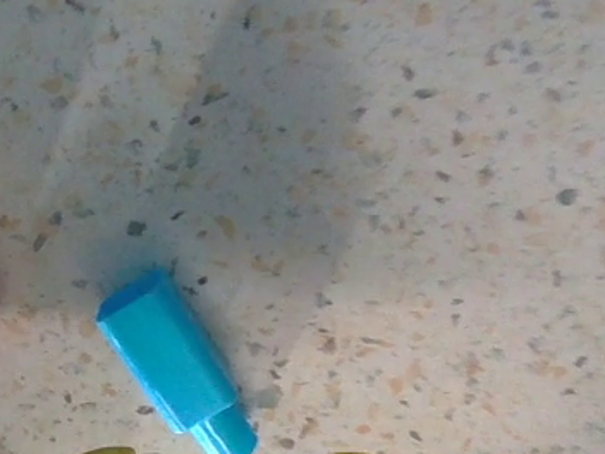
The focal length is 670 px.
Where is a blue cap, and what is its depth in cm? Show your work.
Position in the image: (148, 324)
Edge pixels: (150, 396), (217, 352)
Apparent size = √((217 − 150)² + (396 − 352)²) = 80 px
Actual size ≈ 1.3 cm
Distance from the camera = focal length × actual size ÷ apparent size = 670 × 1.3 ÷ 80 = 10.9 cm
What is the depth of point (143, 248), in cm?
11.3
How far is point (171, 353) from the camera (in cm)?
10.7
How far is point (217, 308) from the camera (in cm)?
11.6
